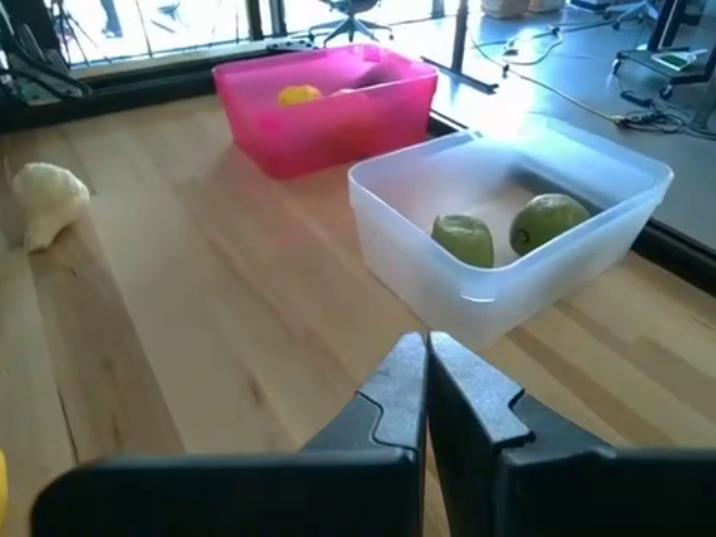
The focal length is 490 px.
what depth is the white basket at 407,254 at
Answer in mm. About 269 mm.
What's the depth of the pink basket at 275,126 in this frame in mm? It's roughly 388 mm from the lens.
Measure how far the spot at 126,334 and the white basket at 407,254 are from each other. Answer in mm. About 169 mm apart.
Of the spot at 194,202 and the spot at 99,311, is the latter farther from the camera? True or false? false
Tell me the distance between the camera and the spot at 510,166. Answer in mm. Estimated at 390 mm.
